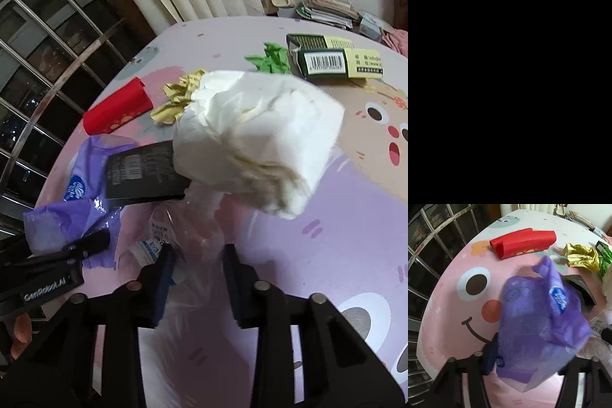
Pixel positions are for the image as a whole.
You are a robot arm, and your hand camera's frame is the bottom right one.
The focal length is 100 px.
The estimated depth of the red paper sleeve at <523, 243> from the camera is 0.127m.
The direct distance between pixel <470, 299> and the red paper sleeve at <523, 243> works out to 0.116m.
The actual distance between pixel <445, 306> and pixel <440, 327> is close to 0.035m.
